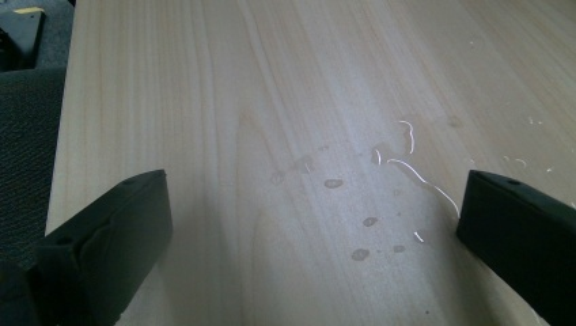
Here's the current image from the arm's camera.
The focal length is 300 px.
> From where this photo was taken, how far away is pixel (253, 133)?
Its depth is about 11.2 centimetres.
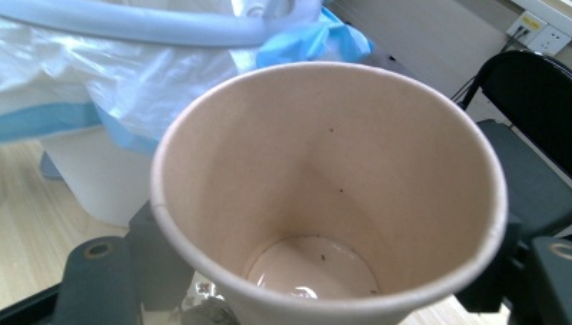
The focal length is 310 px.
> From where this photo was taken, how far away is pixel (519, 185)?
Its depth is about 91.2 centimetres.
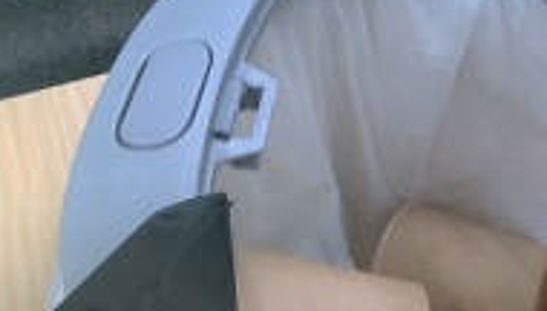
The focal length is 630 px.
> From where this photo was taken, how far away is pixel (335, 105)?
Its depth is about 27.7 centimetres.
